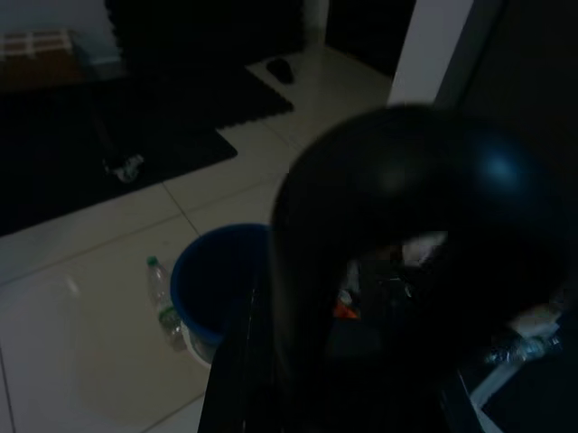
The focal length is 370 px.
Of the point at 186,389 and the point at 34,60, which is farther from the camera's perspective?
the point at 34,60

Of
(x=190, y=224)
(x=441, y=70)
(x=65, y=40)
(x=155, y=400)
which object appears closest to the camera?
(x=155, y=400)

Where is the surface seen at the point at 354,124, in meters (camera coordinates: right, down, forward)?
(0.013, -0.019, 0.078)

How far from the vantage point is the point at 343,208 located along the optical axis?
6.3 centimetres

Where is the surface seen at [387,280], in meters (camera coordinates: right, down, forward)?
(0.029, 0.020, 0.110)

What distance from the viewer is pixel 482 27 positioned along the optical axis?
0.78 metres

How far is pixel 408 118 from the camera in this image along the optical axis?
6.5 cm

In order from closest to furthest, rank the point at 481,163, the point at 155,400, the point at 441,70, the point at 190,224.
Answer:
the point at 481,163 < the point at 155,400 < the point at 441,70 < the point at 190,224

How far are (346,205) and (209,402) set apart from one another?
4.4 cm

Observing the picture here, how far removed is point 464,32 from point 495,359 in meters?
0.72

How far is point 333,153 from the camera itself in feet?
0.23

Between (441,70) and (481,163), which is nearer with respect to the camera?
(481,163)

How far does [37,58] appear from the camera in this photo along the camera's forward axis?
118.0 cm

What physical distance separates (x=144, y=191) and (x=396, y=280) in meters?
1.07

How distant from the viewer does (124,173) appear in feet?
3.51

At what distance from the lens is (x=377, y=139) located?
2.61 inches

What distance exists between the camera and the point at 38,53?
117.4 centimetres

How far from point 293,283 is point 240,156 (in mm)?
1200

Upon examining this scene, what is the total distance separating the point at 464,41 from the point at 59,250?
3.539ft

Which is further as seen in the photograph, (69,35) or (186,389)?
(69,35)

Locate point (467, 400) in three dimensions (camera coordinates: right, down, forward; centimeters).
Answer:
(3.5, 3.8, 7.3)

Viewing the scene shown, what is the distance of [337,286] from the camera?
0.07 meters

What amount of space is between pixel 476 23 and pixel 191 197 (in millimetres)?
833
